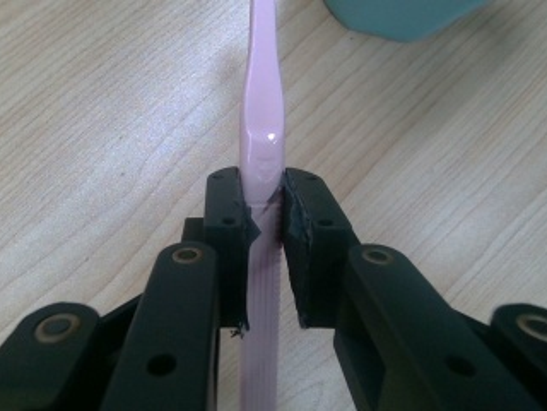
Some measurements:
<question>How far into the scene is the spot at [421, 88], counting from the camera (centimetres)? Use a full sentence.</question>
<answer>The distance from the camera to the spot at [421, 88] is 18.0 cm.</answer>
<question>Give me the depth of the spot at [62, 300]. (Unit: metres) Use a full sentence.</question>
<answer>Seen from the camera, the spot at [62, 300] lies at a depth of 0.151 m.</answer>
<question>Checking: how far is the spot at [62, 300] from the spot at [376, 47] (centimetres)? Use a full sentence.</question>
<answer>The distance separating the spot at [62, 300] and the spot at [376, 47] is roughly 18.1 cm.</answer>
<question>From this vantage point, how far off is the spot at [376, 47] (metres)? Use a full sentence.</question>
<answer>The estimated depth of the spot at [376, 47] from the camera is 0.176 m.</answer>
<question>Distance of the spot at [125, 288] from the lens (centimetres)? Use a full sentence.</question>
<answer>The spot at [125, 288] lies at roughly 15.6 cm from the camera.</answer>
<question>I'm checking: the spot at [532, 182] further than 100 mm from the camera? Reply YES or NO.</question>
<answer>YES</answer>
